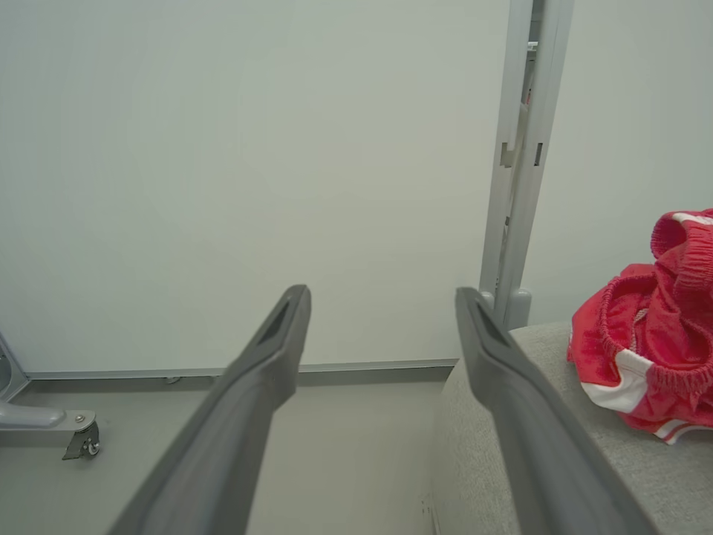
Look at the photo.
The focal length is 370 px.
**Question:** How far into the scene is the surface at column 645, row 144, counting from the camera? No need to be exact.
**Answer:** About 51 cm.

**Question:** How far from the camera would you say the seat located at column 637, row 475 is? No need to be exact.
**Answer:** About 22 cm.

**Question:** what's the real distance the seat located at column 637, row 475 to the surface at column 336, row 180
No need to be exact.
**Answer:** About 48 cm.

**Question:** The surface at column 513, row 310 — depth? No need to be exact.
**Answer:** About 64 cm.

